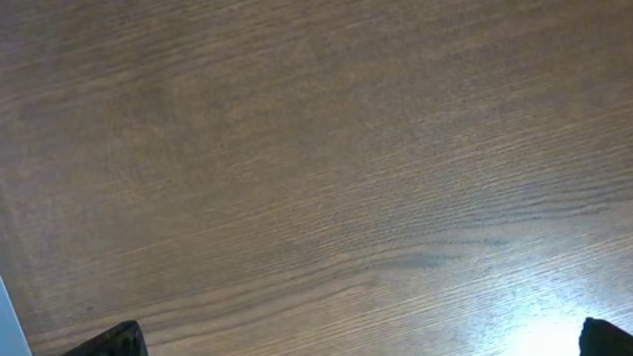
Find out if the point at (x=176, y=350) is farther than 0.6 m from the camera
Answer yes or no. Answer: No
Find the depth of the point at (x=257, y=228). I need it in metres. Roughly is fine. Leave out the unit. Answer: 0.29
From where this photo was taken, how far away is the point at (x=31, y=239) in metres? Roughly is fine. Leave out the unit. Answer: 0.29
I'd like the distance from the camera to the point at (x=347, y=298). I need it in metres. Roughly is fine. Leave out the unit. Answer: 0.29
